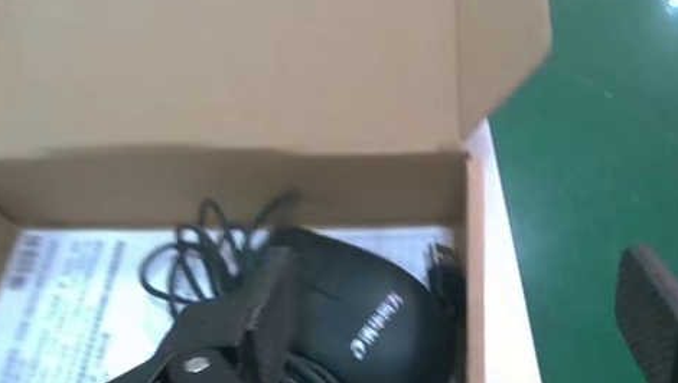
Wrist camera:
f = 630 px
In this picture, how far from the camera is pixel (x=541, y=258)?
98.0 centimetres
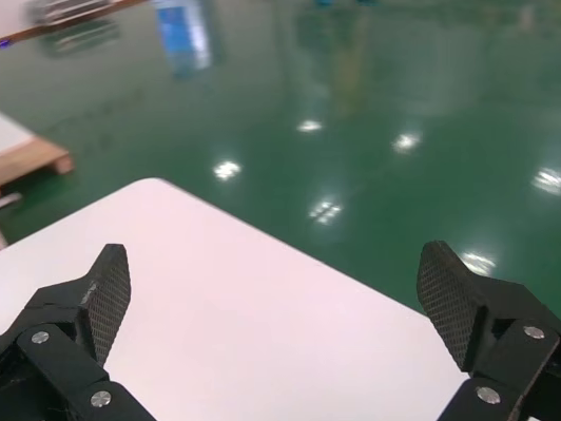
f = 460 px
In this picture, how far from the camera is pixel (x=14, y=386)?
8.8 centimetres
